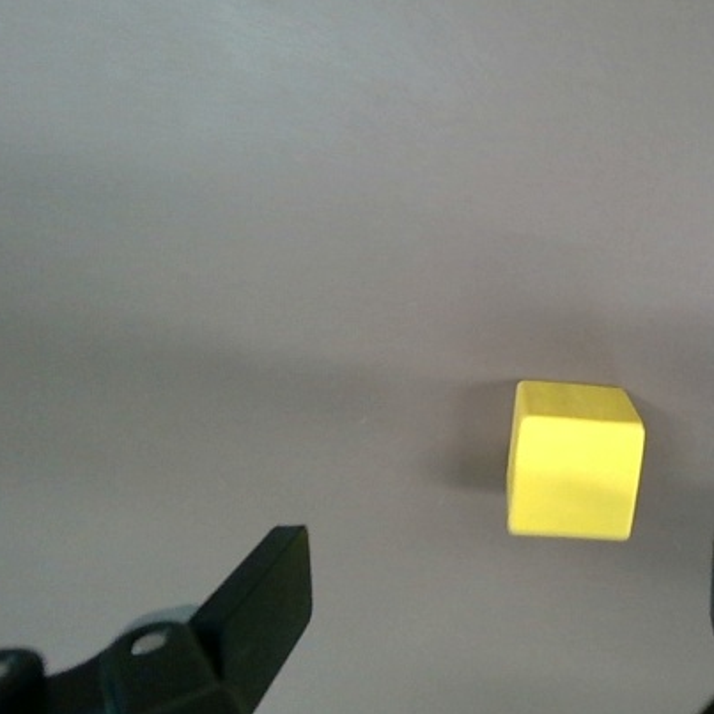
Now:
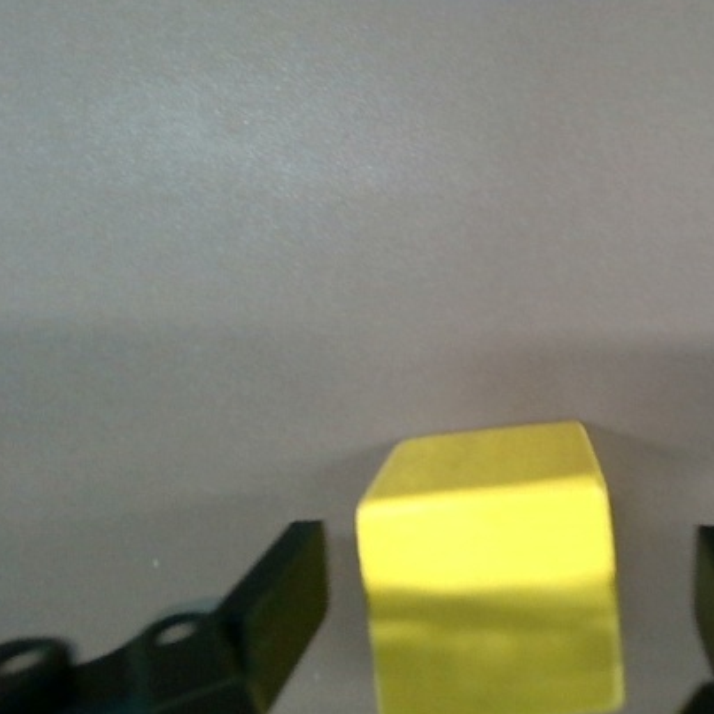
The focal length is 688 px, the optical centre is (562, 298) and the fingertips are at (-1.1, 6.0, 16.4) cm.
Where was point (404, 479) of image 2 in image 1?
[539, 405]
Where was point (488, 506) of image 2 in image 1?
[586, 432]
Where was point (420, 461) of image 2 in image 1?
[542, 396]
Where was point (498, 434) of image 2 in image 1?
[579, 389]
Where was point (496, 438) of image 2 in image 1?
[581, 390]
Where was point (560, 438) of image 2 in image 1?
[616, 398]
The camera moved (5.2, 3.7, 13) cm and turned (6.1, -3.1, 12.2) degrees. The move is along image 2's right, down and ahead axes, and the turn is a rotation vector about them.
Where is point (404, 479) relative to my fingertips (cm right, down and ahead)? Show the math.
Same point in image 1: (539, 405)
Lens distortion: small
With the camera's turn undone = (539, 405) rotated by (-6.1, 3.1, -12.2) degrees = (607, 480)
Shift in x = 607 − 404 = 203 px
Pixels from centre = 607 − 562 = 45 px
Depth = (focal length × move right − pixels from centre × move ahead) ÷ shift = (688 × 5.2 − 45 × 13) ÷ 203 = (3577.6 − 585) ÷ 203 = 2992.6 ÷ 203 = 14.7 cm
Right of the camera = (x − centre x) × depth ÷ focal length = (404 − 562) × 14.7 ÷ 688 = -3.4 cm
Down from the camera = (y − centre y) × depth ÷ focal length = (479 − 298) × 14.7 ÷ 688 = 3.9 cm
From the fingertips = (right, down, depth) − fingertips = (-3.4, 3.9, 14.7) − (-1.1, 6.0, 16.4) = (-2.3, -2.1, -1.7) cm
Would closing now pinch that exact spot? no
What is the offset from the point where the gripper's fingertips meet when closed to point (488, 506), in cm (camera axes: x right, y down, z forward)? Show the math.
Same point in image 1: (586, 432)
Lens distortion: small
With the camera's turn undone = (586, 432) rotated by (-6.1, 3.1, -12.2) degrees = (661, 498)
Shift in x = 661 − 488 = 173 px
Pixels from centre = 661 − 562 = 99 px
Depth = (focal length × move right − pixels from centre × move ahead) ÷ shift = (688 × 5.2 − 99 × 13) ÷ 173 = (3577.6 − 1287) ÷ 173 = 2290.6 ÷ 173 = 13.2 cm
Right of the camera = (x − centre x) × depth ÷ focal length = (488 − 562) × 13.2 ÷ 688 = -1.4 cm
Down from the camera = (y − centre y) × depth ÷ focal length = (506 − 298) × 13.2 ÷ 688 = 4.0 cm
From the fingertips = (right, down, depth) − fingertips = (-1.4, 4.0, 13.2) − (-1.1, 6.0, 16.4) = (-0.3, -2.0, -3.2) cm
Would closing now pinch that exact spot? no
